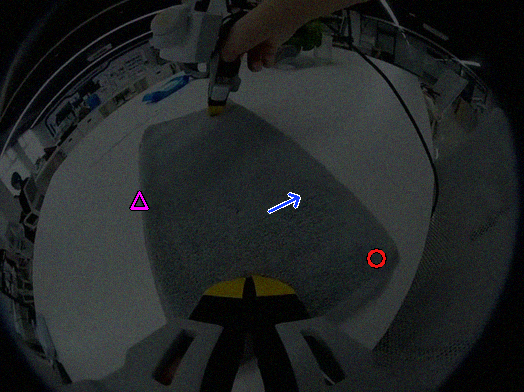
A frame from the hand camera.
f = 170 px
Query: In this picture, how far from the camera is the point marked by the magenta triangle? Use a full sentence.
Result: The depth of the point marked by the magenta triangle is 19.3 centimeters.
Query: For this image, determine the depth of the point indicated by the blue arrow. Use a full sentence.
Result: The scene depth at the point indicated by the blue arrow is 17.0 centimeters.
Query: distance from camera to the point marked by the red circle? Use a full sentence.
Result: The scene depth at the point marked by the red circle is 12.2 centimeters.
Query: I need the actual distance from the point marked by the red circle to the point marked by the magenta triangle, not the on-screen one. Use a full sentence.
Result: The straight-line distance between the point marked by the red circle and the point marked by the magenta triangle is 27.8 centimeters.
